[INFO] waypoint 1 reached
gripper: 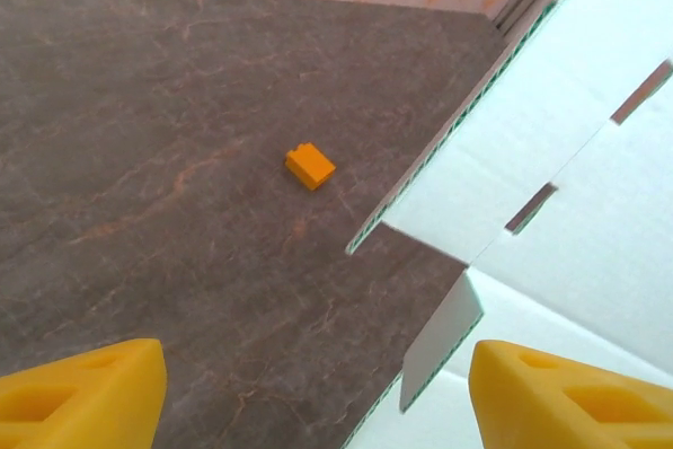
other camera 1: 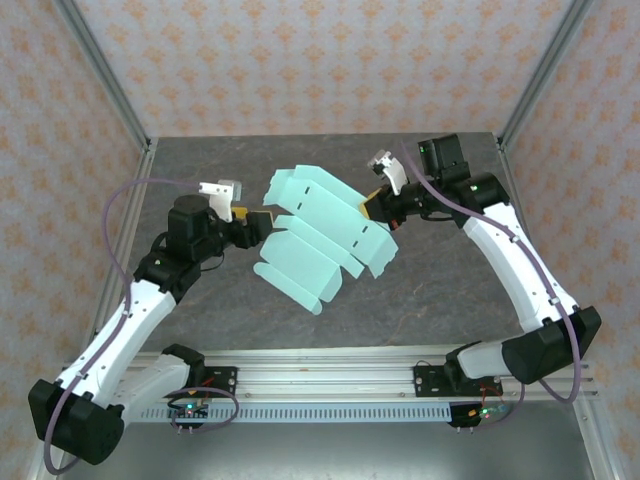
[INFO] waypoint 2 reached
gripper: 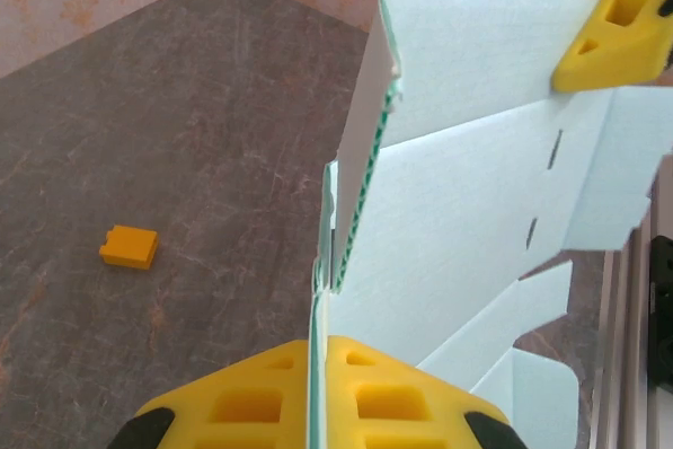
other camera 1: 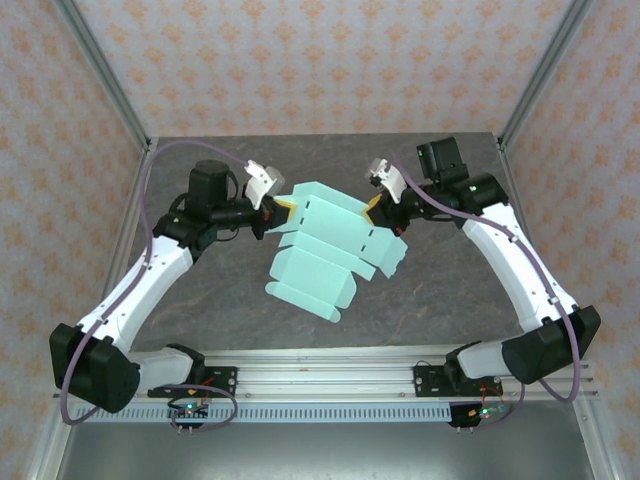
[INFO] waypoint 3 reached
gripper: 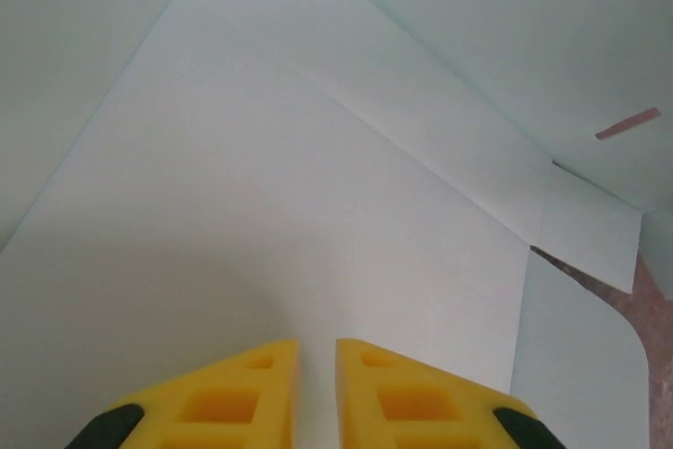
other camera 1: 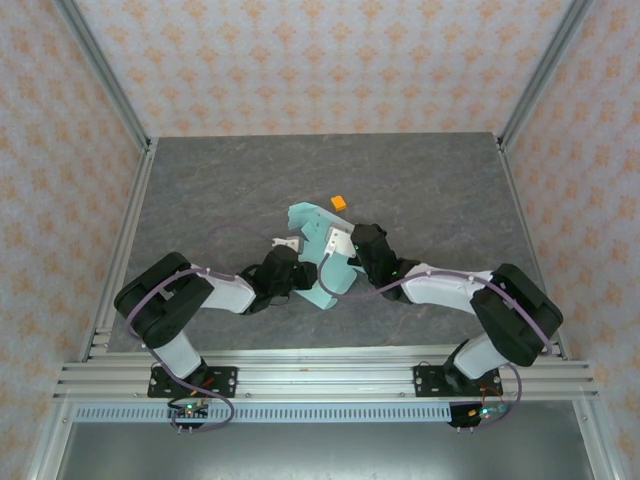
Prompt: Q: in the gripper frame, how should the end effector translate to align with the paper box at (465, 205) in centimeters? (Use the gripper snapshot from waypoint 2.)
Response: right 5.2; up 0.1

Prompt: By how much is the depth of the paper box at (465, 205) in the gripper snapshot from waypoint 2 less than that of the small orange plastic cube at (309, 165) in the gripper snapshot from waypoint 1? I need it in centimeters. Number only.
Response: 27.7

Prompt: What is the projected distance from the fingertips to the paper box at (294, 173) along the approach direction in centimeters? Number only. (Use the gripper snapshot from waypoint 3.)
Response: 3.3

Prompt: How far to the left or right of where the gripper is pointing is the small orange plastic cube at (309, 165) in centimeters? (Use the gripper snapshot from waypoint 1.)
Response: left 0.8

